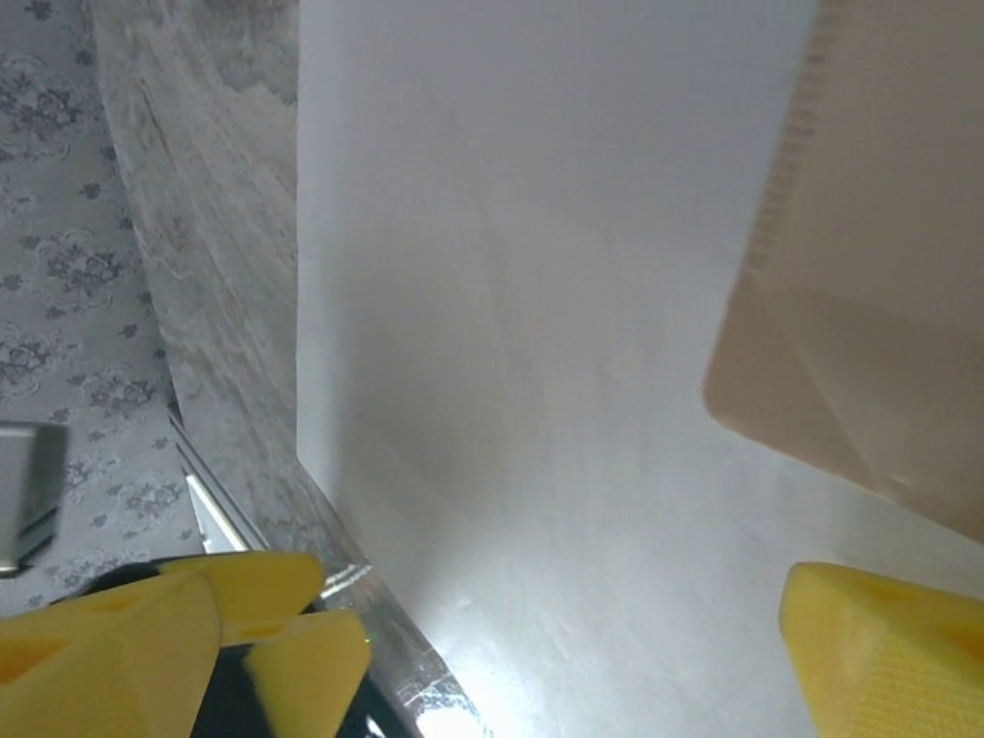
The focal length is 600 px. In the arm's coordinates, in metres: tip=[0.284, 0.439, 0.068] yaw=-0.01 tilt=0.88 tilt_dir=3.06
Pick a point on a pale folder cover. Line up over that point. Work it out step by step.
Pale folder cover: at (849, 360)
Where the gripper would land: (678, 484)
Offset right in the image ~ 0.026 m
Offset up in the image ~ 0.034 m
Image right, in the arm's axes = (cos(yaw), sin(yaw)) = (cos(-0.01), sin(-0.01)) = (1.000, -0.010)
Image up, in the arm's axes = (-sin(yaw), cos(yaw)) = (0.010, 1.000)
Move = offset right * image right + offset up * image up = 0.026 * (1.000, -0.010) + 0.034 * (0.010, 1.000) = (0.026, 0.034) m
Target = tip + move = (0.284, 0.439) + (0.026, 0.034) = (0.310, 0.473) m
Length of the move = sqrt(0.026**2 + 0.034**2) = 0.043 m
Lined up to begin with (within 0.02 m)? 0.043 >= 0.02, so no
